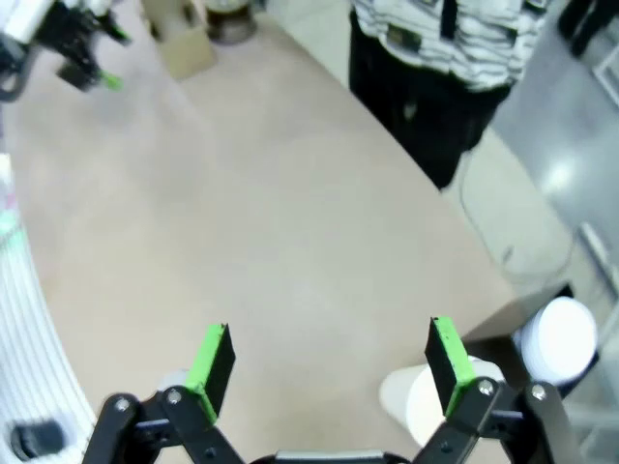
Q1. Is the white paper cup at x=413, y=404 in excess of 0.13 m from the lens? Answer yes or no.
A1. yes

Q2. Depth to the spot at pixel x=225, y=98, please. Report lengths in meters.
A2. 0.544

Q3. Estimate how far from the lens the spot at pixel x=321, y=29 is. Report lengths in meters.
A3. 1.919

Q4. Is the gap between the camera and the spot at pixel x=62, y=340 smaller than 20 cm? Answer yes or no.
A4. no

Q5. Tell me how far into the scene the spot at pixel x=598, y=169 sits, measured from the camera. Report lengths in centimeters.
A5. 164.4

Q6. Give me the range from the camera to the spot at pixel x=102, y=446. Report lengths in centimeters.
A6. 7.2

